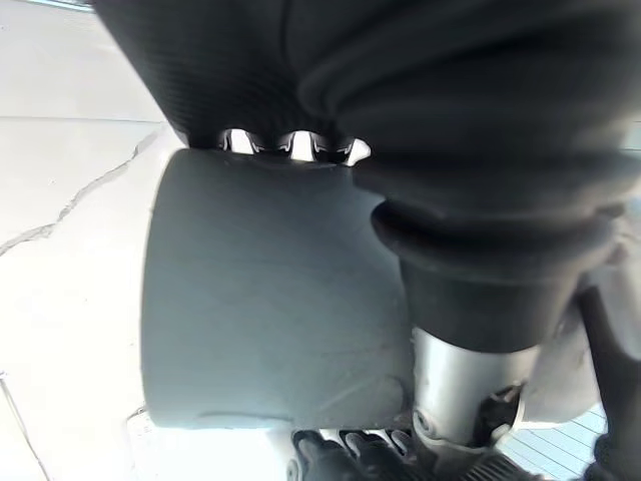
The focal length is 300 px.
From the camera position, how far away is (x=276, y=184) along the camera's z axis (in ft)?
0.29

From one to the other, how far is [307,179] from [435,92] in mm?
50

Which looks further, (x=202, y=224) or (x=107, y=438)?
(x=107, y=438)

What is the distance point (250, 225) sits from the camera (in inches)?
3.24

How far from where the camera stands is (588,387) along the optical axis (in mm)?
98

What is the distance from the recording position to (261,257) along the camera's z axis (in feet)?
0.26

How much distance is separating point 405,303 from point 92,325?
60.7cm

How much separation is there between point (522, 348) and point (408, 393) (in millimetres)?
35

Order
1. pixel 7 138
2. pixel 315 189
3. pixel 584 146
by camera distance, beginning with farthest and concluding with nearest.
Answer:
pixel 7 138, pixel 315 189, pixel 584 146

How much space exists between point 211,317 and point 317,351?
2.9 centimetres

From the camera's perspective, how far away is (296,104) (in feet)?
0.24

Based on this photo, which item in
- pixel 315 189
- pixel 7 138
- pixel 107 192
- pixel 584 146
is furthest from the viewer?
pixel 107 192

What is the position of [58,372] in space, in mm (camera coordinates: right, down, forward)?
(-448, 202, 496)

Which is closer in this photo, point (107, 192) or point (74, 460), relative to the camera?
point (107, 192)

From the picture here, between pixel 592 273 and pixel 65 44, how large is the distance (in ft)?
1.87

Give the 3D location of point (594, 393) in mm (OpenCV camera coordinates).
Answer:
(87, 47, 99)

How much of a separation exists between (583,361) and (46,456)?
0.80 meters

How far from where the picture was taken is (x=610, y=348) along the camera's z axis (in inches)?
3.26

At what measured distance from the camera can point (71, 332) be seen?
49.0 cm

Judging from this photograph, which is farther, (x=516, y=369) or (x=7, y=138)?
(x=7, y=138)

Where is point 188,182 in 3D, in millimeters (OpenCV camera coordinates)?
(-39, -19, 84)

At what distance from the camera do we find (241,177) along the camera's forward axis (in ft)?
0.29

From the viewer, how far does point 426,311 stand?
2.64 inches
